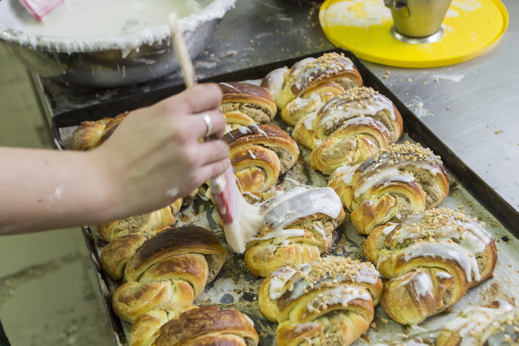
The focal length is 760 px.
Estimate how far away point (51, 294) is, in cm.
89.6
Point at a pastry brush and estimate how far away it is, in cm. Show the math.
Pixel: (222, 185)
Opposite edges: (170, 14), (244, 249)
Apparent size = sqrt((244 - 170)^2 + (249 - 14)^2) = 246 px
Real size ≈ 21.0 cm
Distance from the camera = focal length * real size / apparent size = 760 * 21.0 / 246 = 64.9 cm
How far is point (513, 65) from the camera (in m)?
0.883
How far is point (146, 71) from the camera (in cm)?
84.3
